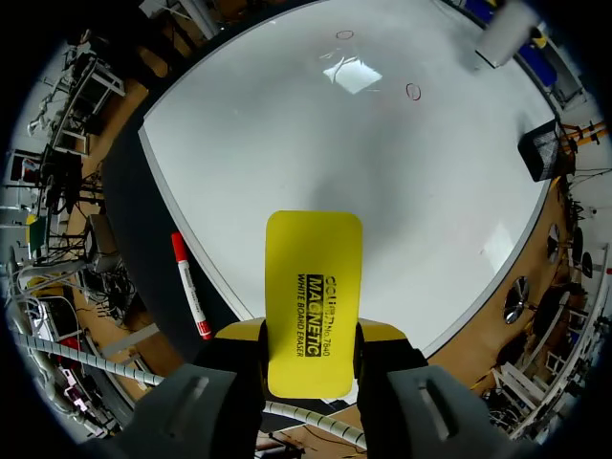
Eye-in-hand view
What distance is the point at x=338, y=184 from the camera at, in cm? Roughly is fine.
20
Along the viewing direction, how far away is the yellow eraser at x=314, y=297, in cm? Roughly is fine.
9
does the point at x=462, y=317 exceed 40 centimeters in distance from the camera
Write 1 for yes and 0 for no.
0
